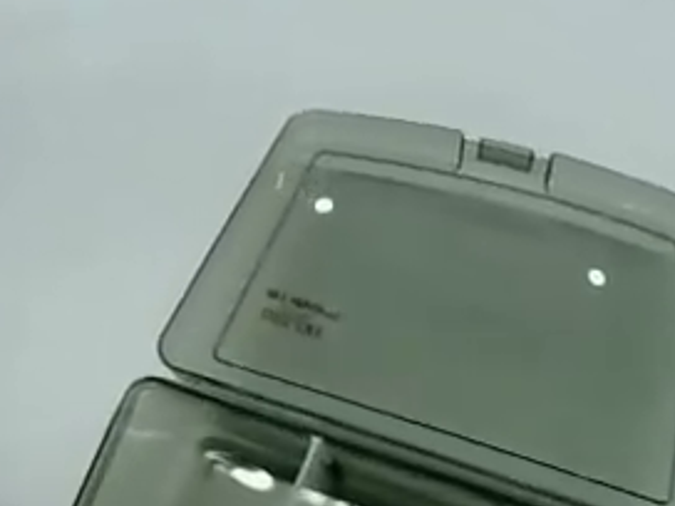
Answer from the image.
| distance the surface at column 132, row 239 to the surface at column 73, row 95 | 15.3 cm. |
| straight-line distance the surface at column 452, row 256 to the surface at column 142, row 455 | 11.1 cm. |
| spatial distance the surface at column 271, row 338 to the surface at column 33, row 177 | 20.3 cm. |
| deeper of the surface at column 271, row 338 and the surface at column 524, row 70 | The surface at column 524, row 70. |
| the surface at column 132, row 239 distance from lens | 22.1 cm. |
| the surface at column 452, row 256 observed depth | 16.5 cm. |
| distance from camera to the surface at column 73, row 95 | 30.5 cm. |
